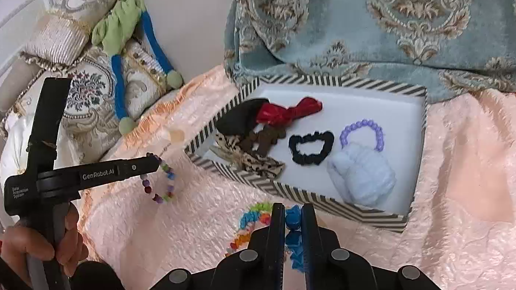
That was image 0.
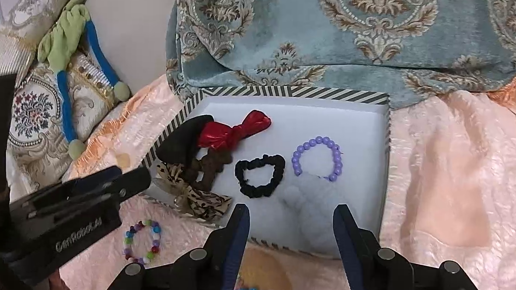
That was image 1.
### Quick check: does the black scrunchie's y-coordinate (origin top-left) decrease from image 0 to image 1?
no

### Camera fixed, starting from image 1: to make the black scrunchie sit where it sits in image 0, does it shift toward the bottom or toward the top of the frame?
toward the top

